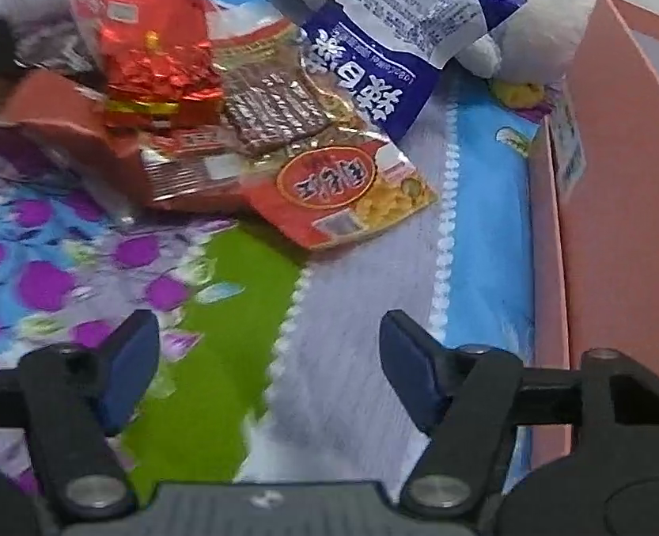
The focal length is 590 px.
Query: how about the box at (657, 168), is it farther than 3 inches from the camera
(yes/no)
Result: Yes
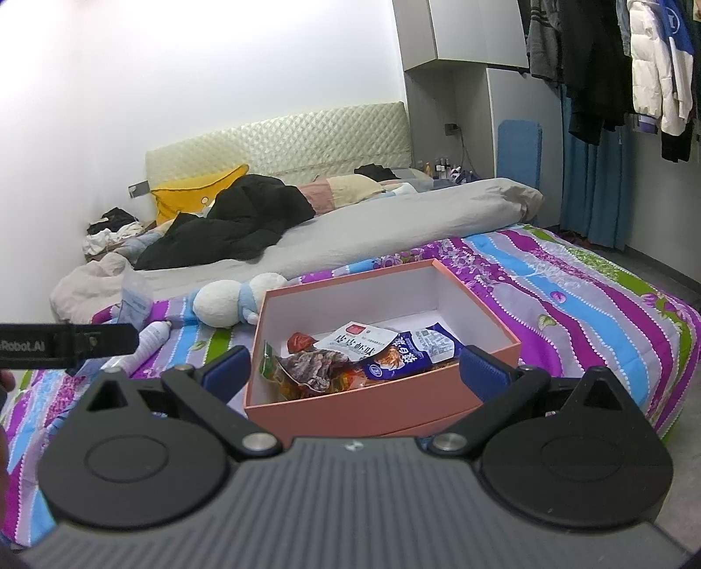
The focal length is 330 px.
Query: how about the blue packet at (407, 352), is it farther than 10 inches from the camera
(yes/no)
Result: Yes
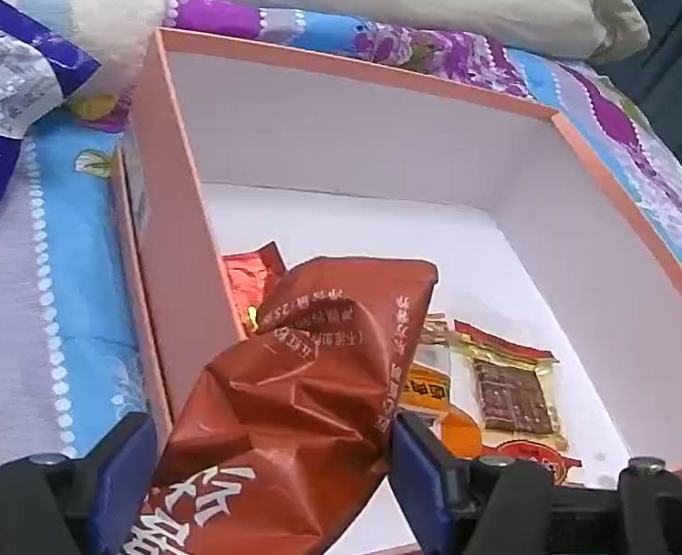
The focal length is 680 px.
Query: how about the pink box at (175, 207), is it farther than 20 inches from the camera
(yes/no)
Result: No
